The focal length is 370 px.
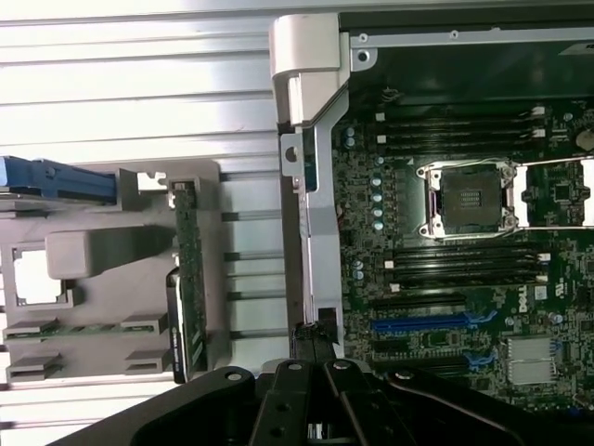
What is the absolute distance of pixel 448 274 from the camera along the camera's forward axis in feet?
1.144

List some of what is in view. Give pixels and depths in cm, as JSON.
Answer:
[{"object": "gpu", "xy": [190, 280], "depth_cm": 30.3}]

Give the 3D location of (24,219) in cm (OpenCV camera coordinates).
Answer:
(-26.7, -0.7, 35.5)

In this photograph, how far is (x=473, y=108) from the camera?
34.2cm

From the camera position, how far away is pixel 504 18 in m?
0.196

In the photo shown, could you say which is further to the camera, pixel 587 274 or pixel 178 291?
pixel 587 274

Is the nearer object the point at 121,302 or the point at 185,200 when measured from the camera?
the point at 185,200

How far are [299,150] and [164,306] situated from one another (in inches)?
9.26

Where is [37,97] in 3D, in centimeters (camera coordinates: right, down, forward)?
(-25.7, -12.9, 35.9)

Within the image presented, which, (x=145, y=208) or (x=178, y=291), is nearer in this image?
(x=178, y=291)

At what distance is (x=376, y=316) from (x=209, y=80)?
0.282 meters

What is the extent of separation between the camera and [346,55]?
0.196 meters

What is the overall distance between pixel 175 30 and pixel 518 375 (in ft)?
1.560

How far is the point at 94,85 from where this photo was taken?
0.359m

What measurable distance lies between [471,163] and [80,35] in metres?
0.401

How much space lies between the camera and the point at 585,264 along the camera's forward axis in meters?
0.353

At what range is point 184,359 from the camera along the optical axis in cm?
28.9

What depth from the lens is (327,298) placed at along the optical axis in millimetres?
200
